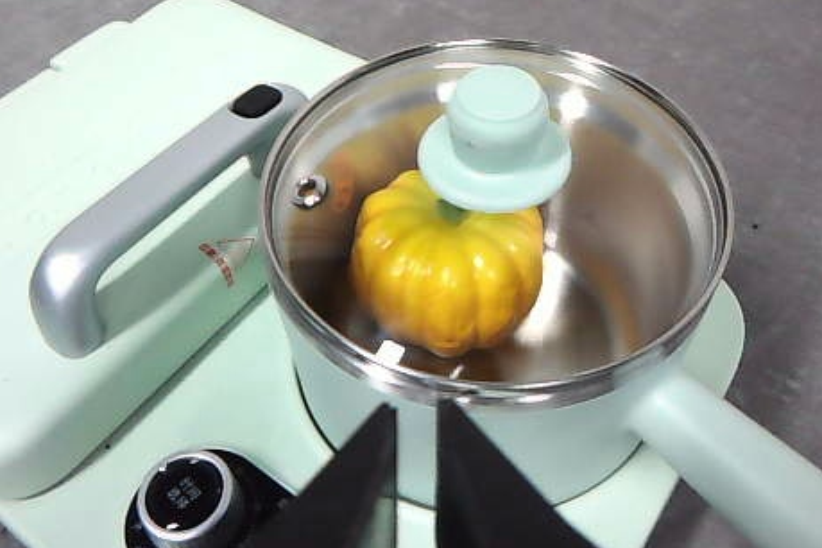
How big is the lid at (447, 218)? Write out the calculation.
True size: about 15.2 cm
Edge pixels: (264, 211), (731, 230)
Size in pixels = sqrt((731 - 264)^2 + (230 - 211)^2) = 467 px
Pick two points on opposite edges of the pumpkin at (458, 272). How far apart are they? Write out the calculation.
True size: about 7.5 cm
Edge pixels: (354, 239), (535, 297)
Size in pixels = sqrt((535 - 354)^2 + (297 - 239)^2) = 190 px
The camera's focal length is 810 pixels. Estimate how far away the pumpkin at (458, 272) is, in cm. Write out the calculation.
Depth = focal length * true size / size in pixels = 810 * 7.5 / 190 = 32.0 cm
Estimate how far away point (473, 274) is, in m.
0.305
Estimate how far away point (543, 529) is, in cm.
8.3
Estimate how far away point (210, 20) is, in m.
0.437
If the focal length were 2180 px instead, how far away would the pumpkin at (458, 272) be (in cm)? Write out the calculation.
Depth = focal length * true size / size in pixels = 2180 * 7.5 / 190 = 86.1 cm
